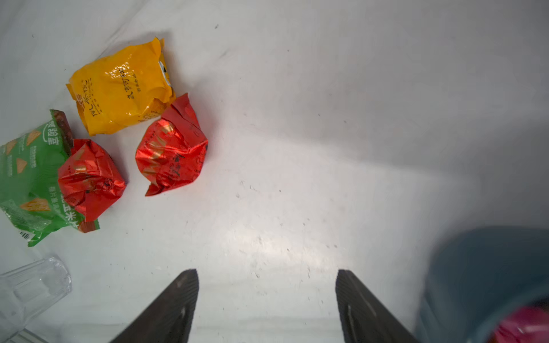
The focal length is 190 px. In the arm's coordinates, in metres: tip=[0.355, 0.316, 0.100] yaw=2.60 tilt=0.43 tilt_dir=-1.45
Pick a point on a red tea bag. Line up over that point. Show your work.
Red tea bag: pixel (170, 153)
Going straight down, the gripper lands at: (294, 219)
Gap right in the picture ≈ -0.098 m
Gap up in the picture ≈ 0.056 m
Picture right, in the arm's axes = (cos(yaw), sin(yaw)) = (cos(2.60), sin(2.60)) = (-0.857, 0.516)
Picture up, in the arm's axes = (-sin(yaw), cos(yaw)) = (-0.516, -0.857)
Move = gap right · picture right + gap up · picture up = -0.098 · (-0.857, 0.516) + 0.056 · (-0.516, -0.857) = (0.055, -0.099) m
Target = tip + move = (0.355, 0.316) + (0.055, -0.099) = (0.410, 0.217) m
Length of the move = √(0.055² + (-0.099)²) = 0.113 m
Lined up already (within 0.02 m)? 0.113 ≥ 0.02, so no
